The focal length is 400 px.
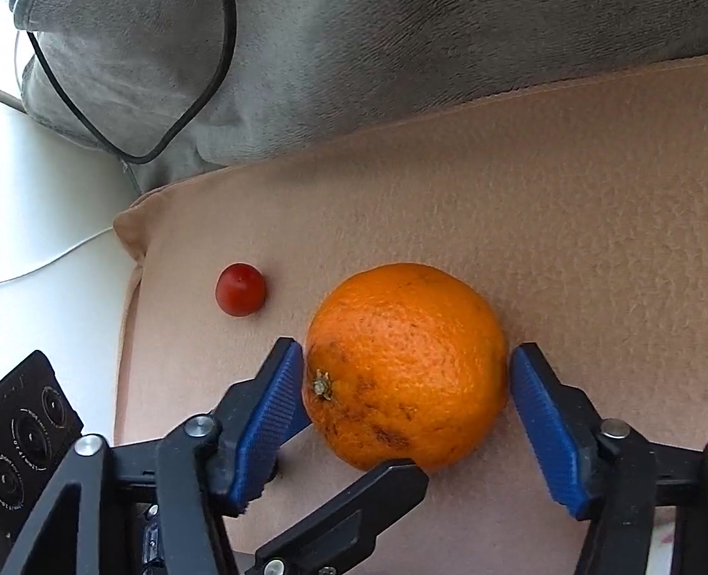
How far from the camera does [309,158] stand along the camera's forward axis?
226 millimetres

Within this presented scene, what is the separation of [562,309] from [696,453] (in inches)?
2.84

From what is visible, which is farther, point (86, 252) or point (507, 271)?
point (86, 252)

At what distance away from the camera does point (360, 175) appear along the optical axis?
0.20 m

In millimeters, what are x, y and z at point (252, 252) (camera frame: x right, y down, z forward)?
(-65, -22, 252)

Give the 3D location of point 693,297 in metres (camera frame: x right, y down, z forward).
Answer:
(0.105, 0.006, 0.093)

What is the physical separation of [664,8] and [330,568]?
0.596ft

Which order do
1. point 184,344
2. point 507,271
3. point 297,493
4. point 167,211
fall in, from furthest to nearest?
point 167,211, point 184,344, point 297,493, point 507,271

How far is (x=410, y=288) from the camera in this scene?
0.12 m

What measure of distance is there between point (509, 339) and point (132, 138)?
327 mm

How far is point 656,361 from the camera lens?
0.10 m

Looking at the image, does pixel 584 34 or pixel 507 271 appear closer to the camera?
pixel 584 34

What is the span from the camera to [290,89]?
15.2 cm

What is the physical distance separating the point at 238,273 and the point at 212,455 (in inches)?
6.24

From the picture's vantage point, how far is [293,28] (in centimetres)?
11.6

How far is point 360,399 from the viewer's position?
0.363 feet

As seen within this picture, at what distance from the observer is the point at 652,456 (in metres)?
0.06

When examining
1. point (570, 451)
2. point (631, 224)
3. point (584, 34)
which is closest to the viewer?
point (570, 451)

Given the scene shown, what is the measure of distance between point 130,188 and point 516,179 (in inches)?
15.35

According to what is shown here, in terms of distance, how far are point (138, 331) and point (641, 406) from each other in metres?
0.41

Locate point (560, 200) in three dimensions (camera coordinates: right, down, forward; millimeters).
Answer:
(74, -30, 128)

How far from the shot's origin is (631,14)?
74 mm

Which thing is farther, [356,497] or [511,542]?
[511,542]
